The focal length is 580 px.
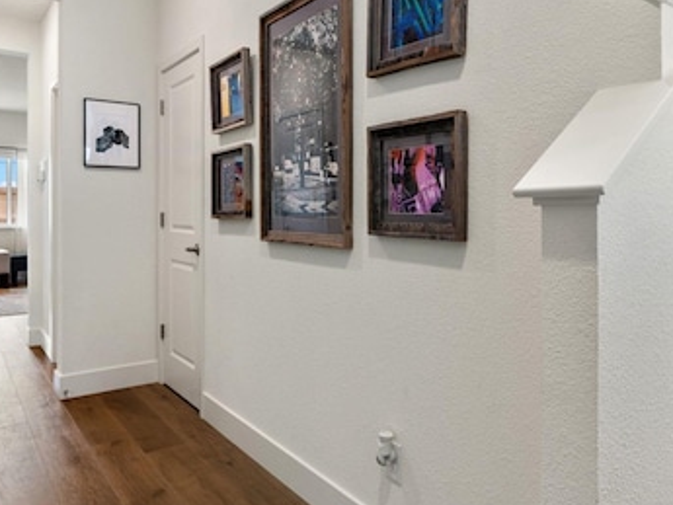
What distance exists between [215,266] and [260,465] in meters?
1.01

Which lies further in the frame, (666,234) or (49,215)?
(49,215)

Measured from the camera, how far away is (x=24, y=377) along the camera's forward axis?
4250 mm

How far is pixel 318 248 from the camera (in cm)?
219

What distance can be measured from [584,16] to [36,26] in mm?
4936

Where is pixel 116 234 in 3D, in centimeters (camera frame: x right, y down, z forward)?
(-135, -12, 383)

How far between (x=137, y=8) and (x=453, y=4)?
292cm

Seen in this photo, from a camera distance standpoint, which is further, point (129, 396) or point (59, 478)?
point (129, 396)

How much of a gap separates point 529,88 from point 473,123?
20 cm

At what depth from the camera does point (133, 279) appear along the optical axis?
3.91 meters

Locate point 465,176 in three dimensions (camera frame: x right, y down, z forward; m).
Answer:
(0.35, -0.21, 1.51)

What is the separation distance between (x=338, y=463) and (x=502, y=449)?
2.77 feet

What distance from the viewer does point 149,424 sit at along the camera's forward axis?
325 cm

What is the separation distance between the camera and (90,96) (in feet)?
12.1

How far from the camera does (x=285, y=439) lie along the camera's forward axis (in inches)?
97.9

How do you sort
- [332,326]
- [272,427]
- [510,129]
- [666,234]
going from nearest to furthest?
[666,234] < [510,129] < [332,326] < [272,427]

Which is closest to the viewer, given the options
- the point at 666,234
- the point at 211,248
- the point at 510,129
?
the point at 666,234

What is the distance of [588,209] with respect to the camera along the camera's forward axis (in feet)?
3.03

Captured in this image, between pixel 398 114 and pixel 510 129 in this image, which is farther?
pixel 398 114

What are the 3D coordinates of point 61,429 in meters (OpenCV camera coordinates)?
(-1.39, 0.90, 3.23)

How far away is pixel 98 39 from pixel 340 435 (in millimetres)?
2913

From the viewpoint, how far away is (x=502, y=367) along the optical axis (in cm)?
144

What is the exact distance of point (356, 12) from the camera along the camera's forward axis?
192 centimetres
